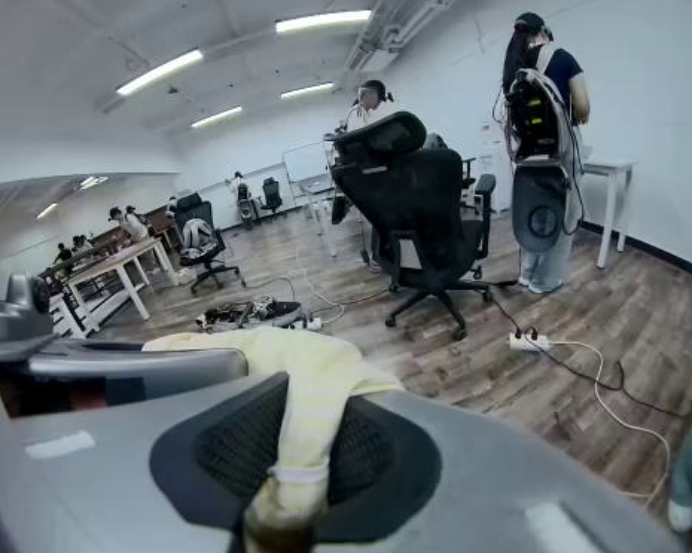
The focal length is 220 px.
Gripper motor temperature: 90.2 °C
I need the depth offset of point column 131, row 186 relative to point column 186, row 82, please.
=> 1.24m.
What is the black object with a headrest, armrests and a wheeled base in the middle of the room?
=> It is an office chair.
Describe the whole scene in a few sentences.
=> This is a large room with white walls, a wood-look floor and long ceiling lights. Several people are standing at white-legged tables, and there are black office chairs and cables around the floor. A grey device with a black mesh-like panel and some pale yellow fabric fills the foreground.
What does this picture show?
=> It shows a wide-angle view of an indoor workspace where people stand at tables, with grey equipment close to the camera.
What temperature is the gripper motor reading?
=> The gripper motor reads 90.2 °C.
